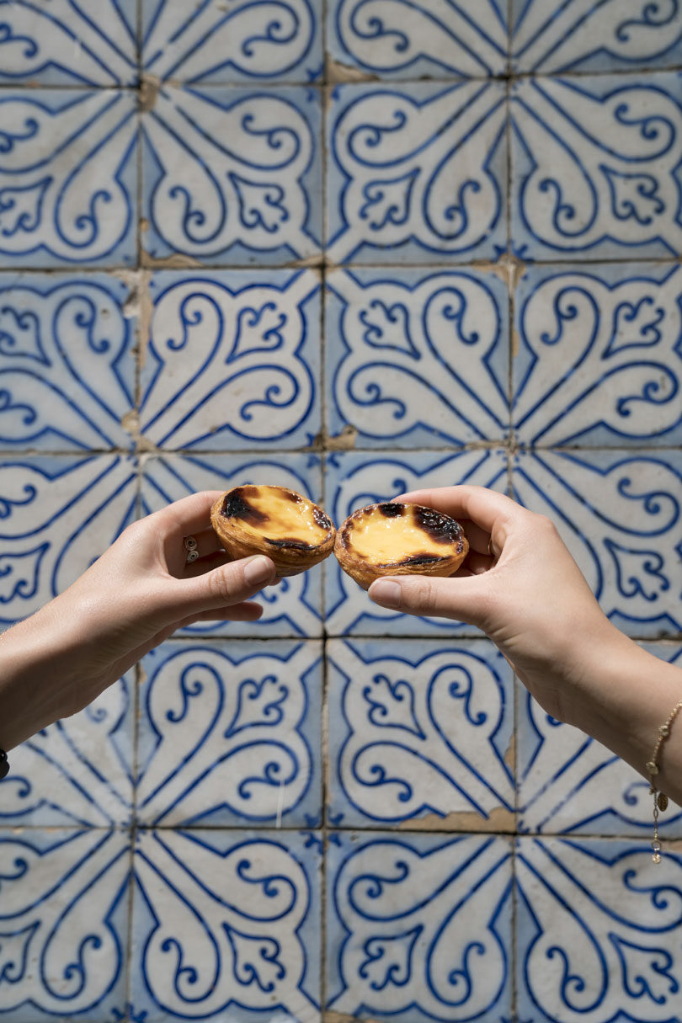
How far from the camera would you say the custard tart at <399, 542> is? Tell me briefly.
Roughly 61.3 cm.
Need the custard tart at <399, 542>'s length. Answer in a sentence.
That's around 7.3 cm.
